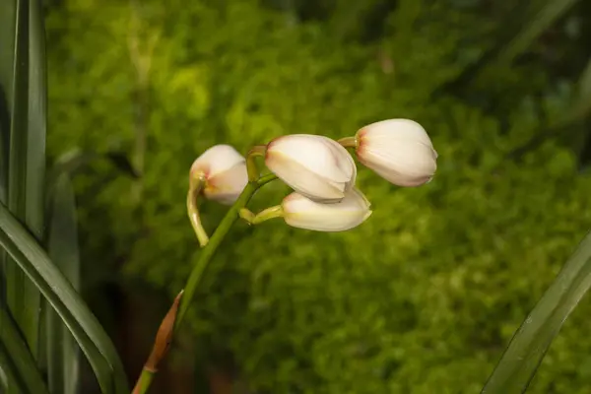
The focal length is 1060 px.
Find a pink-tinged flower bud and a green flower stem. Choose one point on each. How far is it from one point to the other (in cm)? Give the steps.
Pink-tinged flower bud: pixel (312, 165), depth ≈ 39.1 cm
Green flower stem: pixel (216, 243), depth ≈ 40.4 cm
Difference in the image plane ≈ 4.7 cm
Depth difference = 40.4 − 39.1 = 1.3 cm
Distance = √(difference in the image plane² + depth difference²) = √(4.7² + 1.3²) = 4.9 cm
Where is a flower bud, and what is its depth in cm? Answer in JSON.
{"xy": [326, 212], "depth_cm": 40.9}
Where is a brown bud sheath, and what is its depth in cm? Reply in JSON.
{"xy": [163, 337], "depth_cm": 42.6}
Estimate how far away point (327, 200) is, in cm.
40.0
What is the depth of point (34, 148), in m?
0.49
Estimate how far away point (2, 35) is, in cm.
49.7
